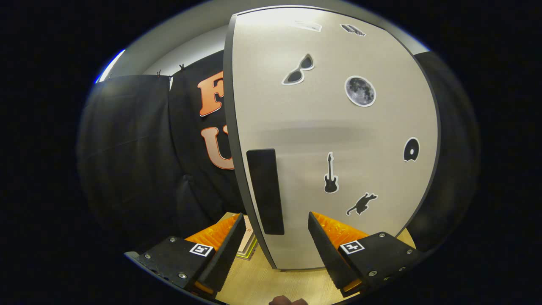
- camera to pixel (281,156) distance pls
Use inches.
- Close to 6.3 inches.
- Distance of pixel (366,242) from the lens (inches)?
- The depth is 2.4 inches.
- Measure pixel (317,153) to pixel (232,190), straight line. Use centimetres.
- I'd say 76.9 centimetres.
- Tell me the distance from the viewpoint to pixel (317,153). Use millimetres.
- 154 millimetres or so.
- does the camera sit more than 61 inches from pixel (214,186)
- No
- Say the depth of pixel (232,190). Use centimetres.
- About 81.6 centimetres.
